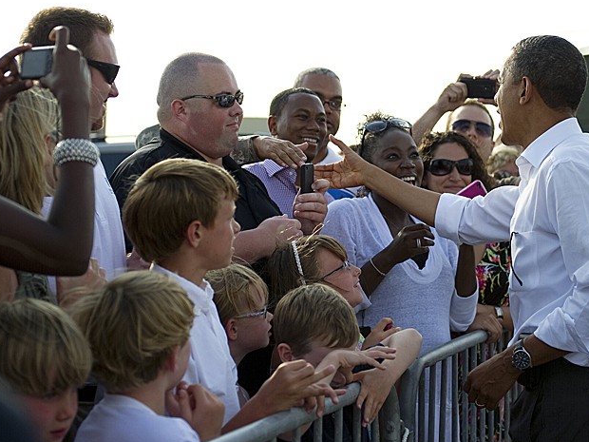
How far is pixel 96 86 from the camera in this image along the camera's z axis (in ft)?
11.6

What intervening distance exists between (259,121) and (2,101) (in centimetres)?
872

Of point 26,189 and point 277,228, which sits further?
point 277,228

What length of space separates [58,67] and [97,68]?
1205mm

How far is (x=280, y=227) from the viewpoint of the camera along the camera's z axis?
3.73 meters

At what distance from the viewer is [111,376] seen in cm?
242

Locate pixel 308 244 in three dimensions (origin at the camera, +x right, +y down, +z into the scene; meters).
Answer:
(0.05, 0.09, 3.85)

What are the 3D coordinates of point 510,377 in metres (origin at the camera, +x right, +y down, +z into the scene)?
(0.81, 0.59, 3.66)

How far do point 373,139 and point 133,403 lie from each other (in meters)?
2.92

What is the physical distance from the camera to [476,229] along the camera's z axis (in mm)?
4274

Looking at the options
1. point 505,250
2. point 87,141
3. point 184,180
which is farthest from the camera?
point 505,250

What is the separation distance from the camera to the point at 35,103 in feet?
8.69

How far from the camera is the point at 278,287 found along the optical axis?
12.5 ft

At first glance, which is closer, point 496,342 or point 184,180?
point 184,180

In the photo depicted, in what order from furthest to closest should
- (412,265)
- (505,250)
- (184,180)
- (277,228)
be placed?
(505,250) → (412,265) → (277,228) → (184,180)

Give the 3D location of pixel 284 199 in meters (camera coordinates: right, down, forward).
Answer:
(-0.05, -0.11, 4.88)

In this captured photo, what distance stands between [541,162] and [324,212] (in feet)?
3.07

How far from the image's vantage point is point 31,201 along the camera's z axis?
2516 mm

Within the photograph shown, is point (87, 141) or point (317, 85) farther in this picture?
point (317, 85)

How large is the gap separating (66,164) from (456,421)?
2.63m

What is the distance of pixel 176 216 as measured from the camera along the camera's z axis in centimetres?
283

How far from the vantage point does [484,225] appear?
14.1 feet

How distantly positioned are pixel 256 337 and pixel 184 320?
810 mm
